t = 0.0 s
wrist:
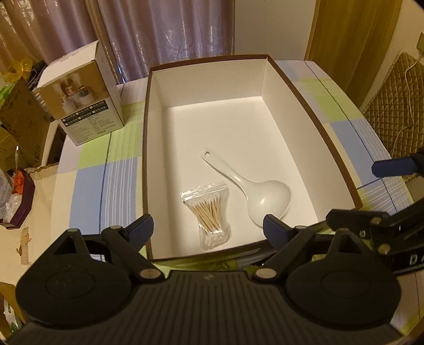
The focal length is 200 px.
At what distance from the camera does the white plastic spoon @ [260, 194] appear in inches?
11.6 inches
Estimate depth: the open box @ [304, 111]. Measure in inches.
10.5 inches
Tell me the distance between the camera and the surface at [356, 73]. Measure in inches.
23.7 inches
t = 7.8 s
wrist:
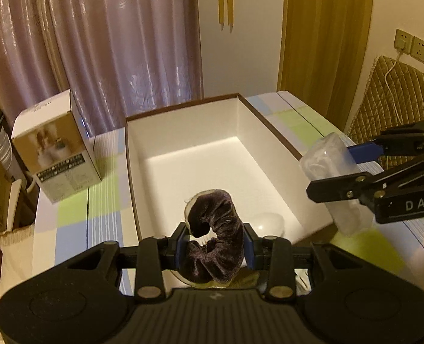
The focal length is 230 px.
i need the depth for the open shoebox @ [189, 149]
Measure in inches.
19.6 inches
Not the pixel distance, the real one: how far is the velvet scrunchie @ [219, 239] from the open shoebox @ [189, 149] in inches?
15.2 inches
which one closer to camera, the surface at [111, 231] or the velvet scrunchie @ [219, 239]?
the velvet scrunchie @ [219, 239]
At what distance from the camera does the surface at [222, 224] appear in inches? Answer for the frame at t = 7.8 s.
5.1 inches
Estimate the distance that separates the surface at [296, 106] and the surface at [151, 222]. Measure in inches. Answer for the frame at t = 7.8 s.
20.9 inches
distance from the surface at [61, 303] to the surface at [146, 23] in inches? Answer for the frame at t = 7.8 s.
54.4 inches
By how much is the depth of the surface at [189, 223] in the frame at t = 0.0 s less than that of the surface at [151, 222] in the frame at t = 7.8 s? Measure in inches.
2.6 inches
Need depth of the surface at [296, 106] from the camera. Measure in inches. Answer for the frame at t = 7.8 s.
24.7 inches
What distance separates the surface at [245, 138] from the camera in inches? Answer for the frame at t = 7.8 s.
18.9 inches
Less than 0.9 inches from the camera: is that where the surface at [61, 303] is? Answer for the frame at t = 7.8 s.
no
